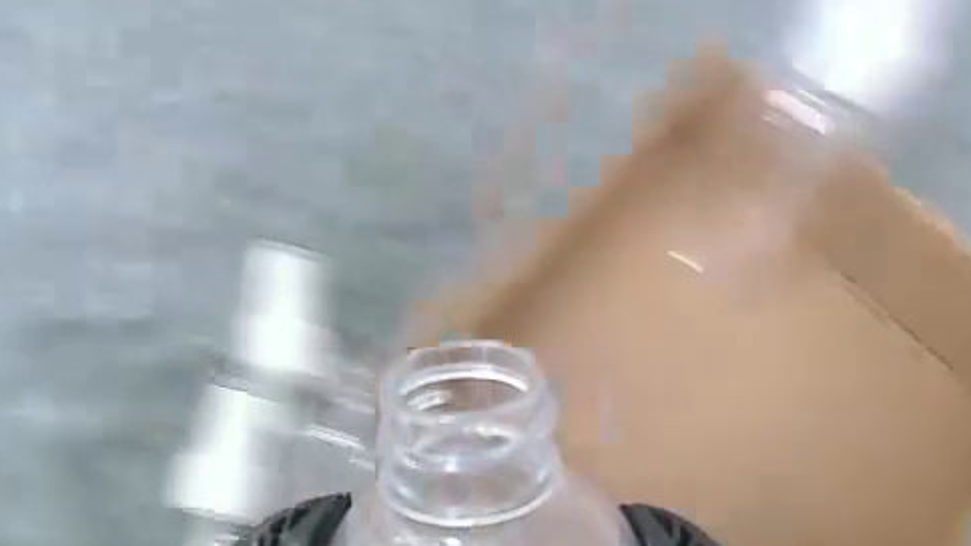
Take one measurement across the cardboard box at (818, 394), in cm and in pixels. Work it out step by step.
Actual size ≈ 15.6 cm
Edge pixels: (586, 194), (965, 522)
Apparent size = sqrt((965 - 586)^2 + (522 - 194)^2) = 501 px
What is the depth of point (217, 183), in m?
0.31
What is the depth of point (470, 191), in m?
0.32
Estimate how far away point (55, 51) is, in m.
0.32
